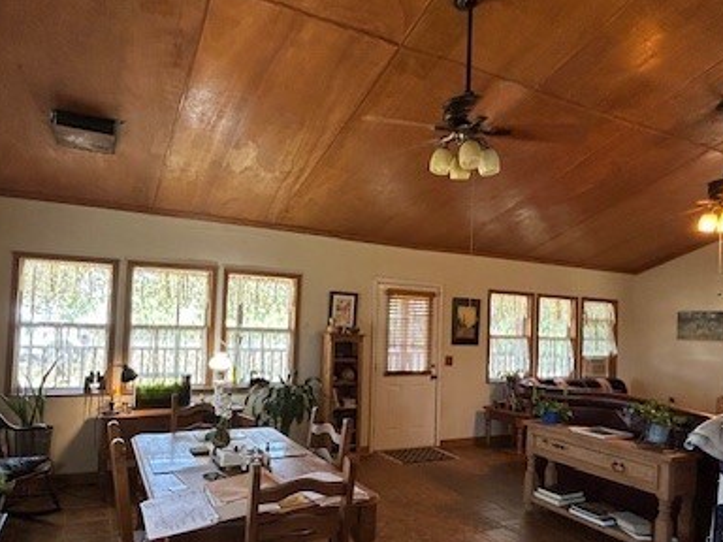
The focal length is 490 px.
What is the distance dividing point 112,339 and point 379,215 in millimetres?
3026

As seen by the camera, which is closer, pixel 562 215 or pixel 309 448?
pixel 309 448

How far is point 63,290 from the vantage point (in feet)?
14.3

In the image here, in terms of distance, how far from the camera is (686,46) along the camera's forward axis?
11.1ft

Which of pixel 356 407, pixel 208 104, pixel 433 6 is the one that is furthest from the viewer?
pixel 356 407

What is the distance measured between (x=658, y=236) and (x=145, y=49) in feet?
21.4

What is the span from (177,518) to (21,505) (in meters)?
2.81

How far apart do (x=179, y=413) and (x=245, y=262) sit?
7.21ft

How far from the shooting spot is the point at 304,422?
5191mm

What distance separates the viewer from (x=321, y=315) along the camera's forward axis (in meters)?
5.62

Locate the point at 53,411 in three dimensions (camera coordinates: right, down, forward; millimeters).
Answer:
(-2817, 1290, 4120)

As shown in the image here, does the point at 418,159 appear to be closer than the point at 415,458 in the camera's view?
Yes

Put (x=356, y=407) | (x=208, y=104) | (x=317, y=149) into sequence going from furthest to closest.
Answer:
(x=356, y=407), (x=317, y=149), (x=208, y=104)

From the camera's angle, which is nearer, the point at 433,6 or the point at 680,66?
the point at 433,6

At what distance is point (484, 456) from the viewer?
19.5ft

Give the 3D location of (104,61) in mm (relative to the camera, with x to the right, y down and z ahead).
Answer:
(-1538, -1227, 2905)

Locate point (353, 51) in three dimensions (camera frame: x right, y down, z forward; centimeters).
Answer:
(-7, -133, 316)

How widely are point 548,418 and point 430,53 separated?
288 cm

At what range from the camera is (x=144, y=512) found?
1.88 meters

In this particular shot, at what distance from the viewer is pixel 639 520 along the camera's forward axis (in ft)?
11.0

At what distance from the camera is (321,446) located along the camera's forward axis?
3.04 meters

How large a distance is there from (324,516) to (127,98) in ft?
9.61

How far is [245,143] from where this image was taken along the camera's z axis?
3940 millimetres
